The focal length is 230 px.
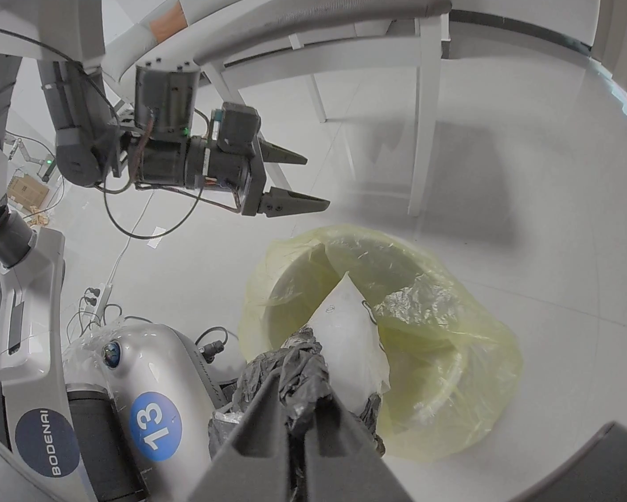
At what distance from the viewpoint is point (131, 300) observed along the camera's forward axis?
67.5cm

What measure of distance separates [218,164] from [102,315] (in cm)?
95.0

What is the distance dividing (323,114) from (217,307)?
0.719 metres

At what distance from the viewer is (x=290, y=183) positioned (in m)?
0.687

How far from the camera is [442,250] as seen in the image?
474 mm

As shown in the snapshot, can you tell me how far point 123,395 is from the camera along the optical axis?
243 mm

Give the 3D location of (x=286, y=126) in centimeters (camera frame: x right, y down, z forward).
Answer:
(-10.0, -48.7, 82.9)

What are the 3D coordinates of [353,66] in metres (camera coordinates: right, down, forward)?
(0.056, -0.233, 0.242)

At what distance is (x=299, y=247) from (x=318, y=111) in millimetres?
659

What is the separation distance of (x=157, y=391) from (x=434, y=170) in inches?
29.55

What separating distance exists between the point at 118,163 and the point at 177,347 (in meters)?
0.273

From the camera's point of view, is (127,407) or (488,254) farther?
(488,254)

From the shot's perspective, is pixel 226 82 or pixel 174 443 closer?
pixel 174 443

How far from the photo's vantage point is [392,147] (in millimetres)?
638

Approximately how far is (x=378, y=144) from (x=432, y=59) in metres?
0.458

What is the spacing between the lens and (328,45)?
214 millimetres

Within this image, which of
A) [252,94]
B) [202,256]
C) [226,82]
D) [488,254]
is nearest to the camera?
[226,82]

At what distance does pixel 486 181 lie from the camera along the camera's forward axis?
20.00 inches

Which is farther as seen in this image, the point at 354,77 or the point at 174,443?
the point at 354,77

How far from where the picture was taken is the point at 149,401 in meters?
0.238

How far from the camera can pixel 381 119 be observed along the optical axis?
70.6cm

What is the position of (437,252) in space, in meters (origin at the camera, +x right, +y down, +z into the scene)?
(0.272, 0.003, 0.476)

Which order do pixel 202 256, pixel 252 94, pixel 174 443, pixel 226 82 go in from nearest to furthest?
pixel 174 443
pixel 226 82
pixel 202 256
pixel 252 94
